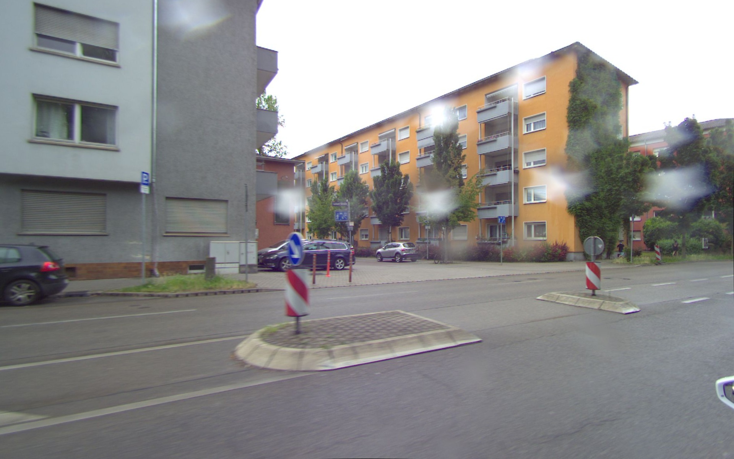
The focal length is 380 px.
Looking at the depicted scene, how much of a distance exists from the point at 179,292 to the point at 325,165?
47684 millimetres

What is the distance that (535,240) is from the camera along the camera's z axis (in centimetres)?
3005

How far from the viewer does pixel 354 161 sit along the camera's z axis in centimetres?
5235

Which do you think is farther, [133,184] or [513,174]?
[513,174]

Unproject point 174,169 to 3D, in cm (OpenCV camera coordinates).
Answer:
(-773, -240, 1491)

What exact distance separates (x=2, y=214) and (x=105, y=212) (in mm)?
2774

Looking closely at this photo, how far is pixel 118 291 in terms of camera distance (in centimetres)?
1059

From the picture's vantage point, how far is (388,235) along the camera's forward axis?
43521 mm

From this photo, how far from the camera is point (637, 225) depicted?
44284mm

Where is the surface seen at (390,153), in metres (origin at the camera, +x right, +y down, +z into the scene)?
(2.61, -9.24, 46.35)

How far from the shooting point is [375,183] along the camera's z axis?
39.9m

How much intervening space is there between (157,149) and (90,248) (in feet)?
13.8

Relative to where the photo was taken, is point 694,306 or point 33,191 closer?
point 694,306

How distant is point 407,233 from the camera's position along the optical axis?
138 ft

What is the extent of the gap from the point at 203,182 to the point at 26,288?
7327 millimetres

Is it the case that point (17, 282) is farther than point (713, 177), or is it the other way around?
point (713, 177)

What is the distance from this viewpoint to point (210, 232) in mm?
15562

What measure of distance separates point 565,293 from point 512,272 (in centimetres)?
823

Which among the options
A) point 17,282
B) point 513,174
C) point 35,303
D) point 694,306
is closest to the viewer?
point 694,306

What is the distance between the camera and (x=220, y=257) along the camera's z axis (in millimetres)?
15421

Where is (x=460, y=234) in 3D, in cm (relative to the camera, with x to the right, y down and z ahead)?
(876, 18, 3642)

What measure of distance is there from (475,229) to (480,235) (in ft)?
7.23

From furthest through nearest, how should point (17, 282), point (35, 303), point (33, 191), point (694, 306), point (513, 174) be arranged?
point (513, 174) → point (33, 191) → point (17, 282) → point (35, 303) → point (694, 306)
